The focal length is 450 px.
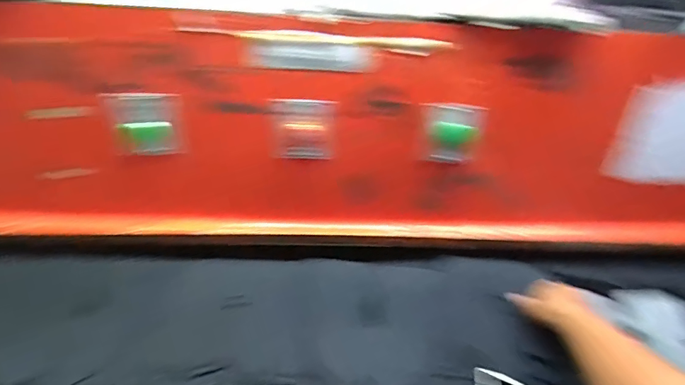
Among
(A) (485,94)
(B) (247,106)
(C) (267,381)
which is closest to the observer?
(C) (267,381)

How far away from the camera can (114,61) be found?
1.996 feet

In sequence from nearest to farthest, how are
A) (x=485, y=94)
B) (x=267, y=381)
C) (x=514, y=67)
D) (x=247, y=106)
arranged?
(x=267, y=381), (x=247, y=106), (x=514, y=67), (x=485, y=94)

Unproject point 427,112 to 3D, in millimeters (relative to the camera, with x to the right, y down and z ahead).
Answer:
(119, -112, 627)

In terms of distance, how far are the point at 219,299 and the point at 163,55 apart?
0.349 meters

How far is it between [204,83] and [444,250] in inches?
18.39

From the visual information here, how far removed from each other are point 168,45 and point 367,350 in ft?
1.597

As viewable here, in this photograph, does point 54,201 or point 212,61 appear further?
point 54,201

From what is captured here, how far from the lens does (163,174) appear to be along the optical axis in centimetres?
68.4

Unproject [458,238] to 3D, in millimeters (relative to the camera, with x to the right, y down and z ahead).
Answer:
(194, 77, 755)

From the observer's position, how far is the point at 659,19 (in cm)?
54.6

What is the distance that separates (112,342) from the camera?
0.623m

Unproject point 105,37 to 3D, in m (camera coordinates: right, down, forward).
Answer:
(-0.313, -0.205, 0.594)

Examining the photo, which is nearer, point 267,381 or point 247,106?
point 267,381

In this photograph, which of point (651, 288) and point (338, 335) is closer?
point (338, 335)

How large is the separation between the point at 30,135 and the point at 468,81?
2.060 ft

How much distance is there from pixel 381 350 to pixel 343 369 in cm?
5.6

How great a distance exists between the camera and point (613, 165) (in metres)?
0.956

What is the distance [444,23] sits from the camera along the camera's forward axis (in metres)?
0.564

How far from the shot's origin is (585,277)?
0.764 meters

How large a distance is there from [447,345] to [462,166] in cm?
25.5

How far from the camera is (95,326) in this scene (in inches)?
24.62

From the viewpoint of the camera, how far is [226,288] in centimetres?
65.9
